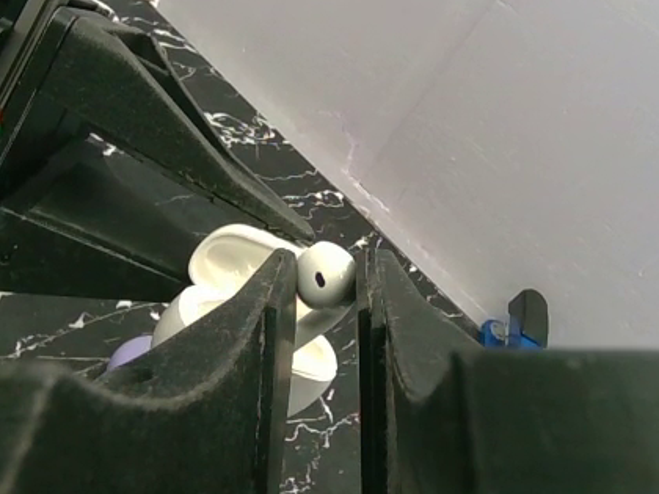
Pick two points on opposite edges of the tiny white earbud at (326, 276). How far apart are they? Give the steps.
Actual size: about 1.6 cm
Endpoints: (326, 242), (326, 306)
Apparent size = 306 - 242 = 64 px
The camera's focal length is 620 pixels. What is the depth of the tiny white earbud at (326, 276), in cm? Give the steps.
Distance = focal length * actual size / apparent size = 620 * 1.6 / 64 = 15.5 cm
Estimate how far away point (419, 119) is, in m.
0.612
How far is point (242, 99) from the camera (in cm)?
67.4
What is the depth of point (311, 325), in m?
0.159
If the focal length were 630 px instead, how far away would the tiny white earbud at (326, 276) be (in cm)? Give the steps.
Distance = focal length * actual size / apparent size = 630 * 1.6 / 64 = 15.8 cm
